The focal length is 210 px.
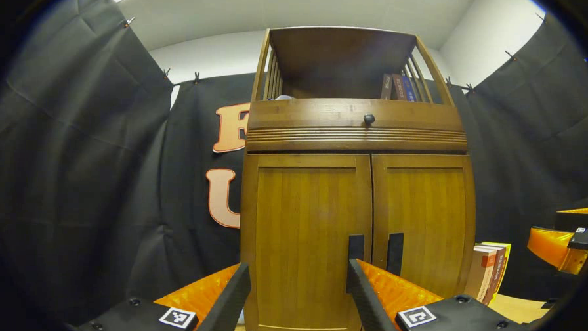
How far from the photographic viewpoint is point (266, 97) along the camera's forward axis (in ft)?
2.109

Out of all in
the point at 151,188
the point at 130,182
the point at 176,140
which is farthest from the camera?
the point at 176,140

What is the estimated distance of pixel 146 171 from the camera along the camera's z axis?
2.751ft

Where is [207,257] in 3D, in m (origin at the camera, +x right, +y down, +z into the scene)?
(-0.456, 0.536, 0.929)

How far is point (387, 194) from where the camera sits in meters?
0.410

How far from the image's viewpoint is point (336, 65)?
2.656ft

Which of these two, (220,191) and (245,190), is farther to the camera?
(220,191)

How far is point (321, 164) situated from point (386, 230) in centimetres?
21.4

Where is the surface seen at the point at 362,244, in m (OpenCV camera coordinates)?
(0.135, 0.176, 0.370)

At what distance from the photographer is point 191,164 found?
1029 millimetres

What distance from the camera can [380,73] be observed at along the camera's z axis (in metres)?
0.814

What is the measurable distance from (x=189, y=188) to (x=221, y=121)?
44.1cm

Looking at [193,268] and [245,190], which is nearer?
[245,190]

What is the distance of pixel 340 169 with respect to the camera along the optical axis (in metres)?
0.433

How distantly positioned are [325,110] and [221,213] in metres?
0.740

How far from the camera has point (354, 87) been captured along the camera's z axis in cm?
87.7

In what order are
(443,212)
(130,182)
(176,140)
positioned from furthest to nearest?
(176,140)
(130,182)
(443,212)

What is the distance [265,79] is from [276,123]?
377mm

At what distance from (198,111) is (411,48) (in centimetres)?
114.7

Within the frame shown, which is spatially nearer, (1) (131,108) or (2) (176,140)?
(1) (131,108)

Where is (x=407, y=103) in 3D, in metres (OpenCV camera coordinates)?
(0.287, -0.182, 0.458)

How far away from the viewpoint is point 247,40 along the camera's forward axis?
1.865 meters

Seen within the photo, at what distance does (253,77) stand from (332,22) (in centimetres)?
169.0
